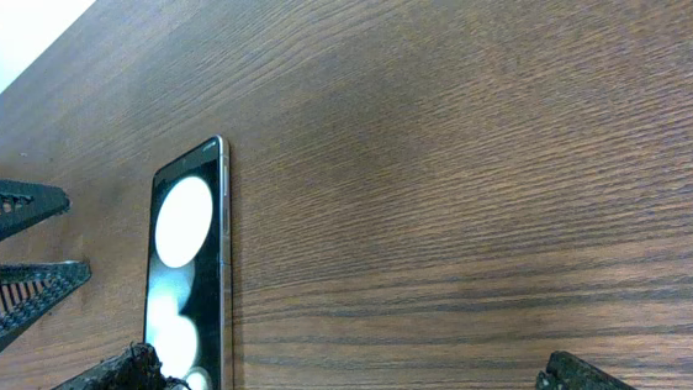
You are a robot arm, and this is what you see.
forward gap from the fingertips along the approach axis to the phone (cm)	10.0
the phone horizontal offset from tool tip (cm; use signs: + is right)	-9.2
